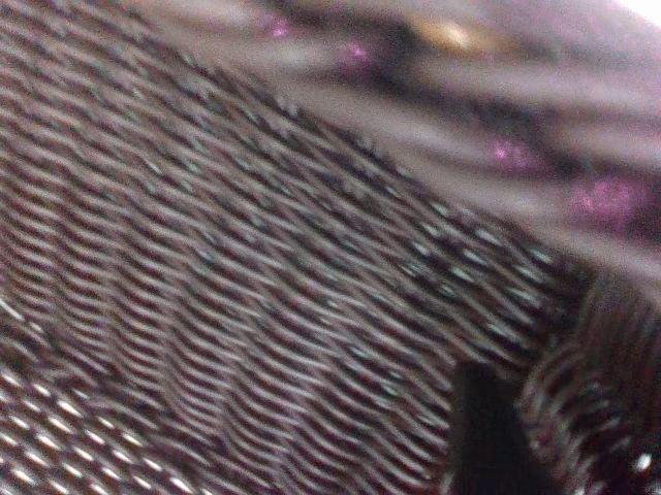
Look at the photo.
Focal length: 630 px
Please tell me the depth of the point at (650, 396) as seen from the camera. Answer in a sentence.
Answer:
Looking through the camera, the point at (650, 396) is about 12.2cm away.
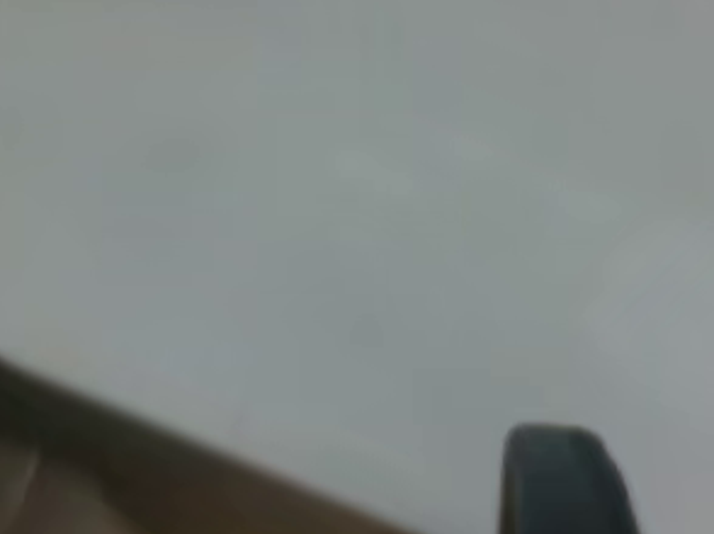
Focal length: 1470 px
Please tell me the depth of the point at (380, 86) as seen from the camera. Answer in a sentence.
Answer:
Looking through the camera, the point at (380, 86) is about 42.1cm away.
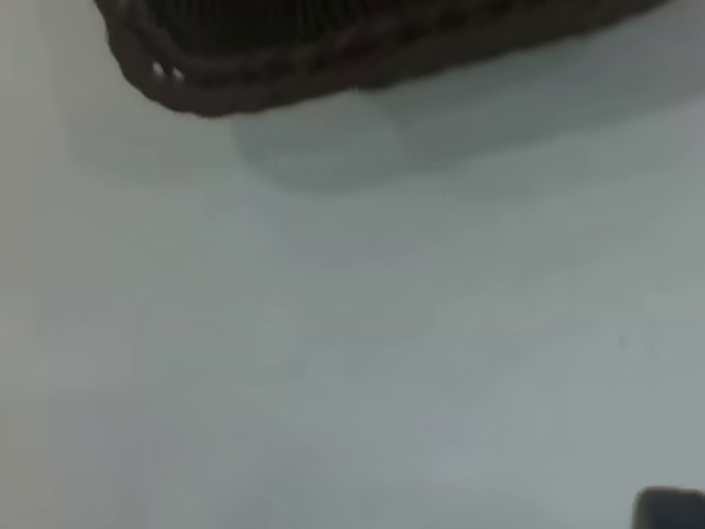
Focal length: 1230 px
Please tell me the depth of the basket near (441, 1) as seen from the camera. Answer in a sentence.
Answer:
Looking through the camera, the basket near (441, 1) is about 30.8cm away.
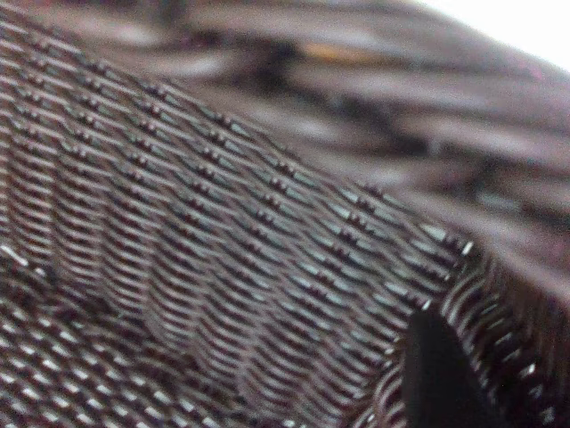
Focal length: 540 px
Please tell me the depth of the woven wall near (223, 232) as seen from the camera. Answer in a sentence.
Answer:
Looking through the camera, the woven wall near (223, 232) is about 18.8cm away.
